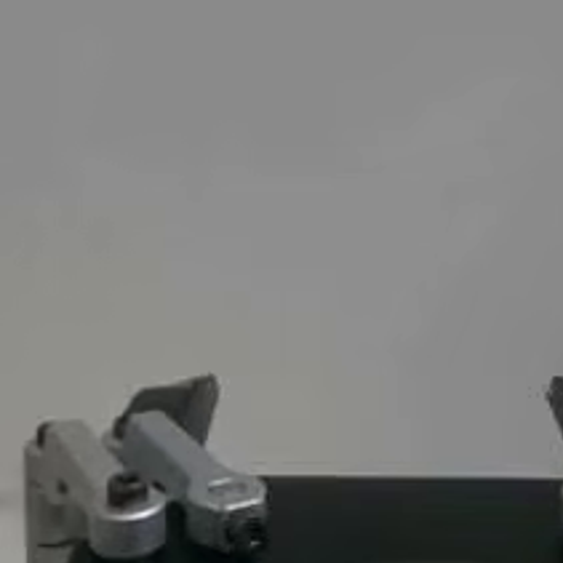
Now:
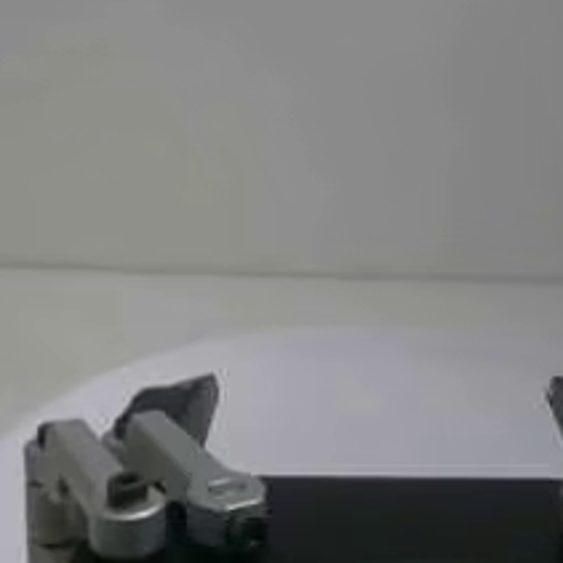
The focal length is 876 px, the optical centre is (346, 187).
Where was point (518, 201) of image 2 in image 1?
out of view
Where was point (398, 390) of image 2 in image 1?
out of view
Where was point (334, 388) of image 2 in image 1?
out of view
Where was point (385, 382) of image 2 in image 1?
out of view
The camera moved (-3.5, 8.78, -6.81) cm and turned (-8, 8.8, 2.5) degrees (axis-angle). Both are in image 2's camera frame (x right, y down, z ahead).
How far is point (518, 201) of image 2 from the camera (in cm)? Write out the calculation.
Match in image 1: out of view, so can't triangulate
Estimated depth: about 62.1 cm
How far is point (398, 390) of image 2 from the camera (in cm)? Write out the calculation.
Match in image 1: out of view, so can't triangulate
Estimated depth: about 43.6 cm
